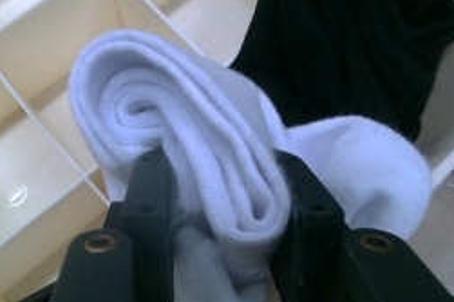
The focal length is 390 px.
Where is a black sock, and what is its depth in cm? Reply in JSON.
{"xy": [355, 24], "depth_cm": 11.3}
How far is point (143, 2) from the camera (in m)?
0.14
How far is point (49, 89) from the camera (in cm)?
18.1
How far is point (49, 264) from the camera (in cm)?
15.3
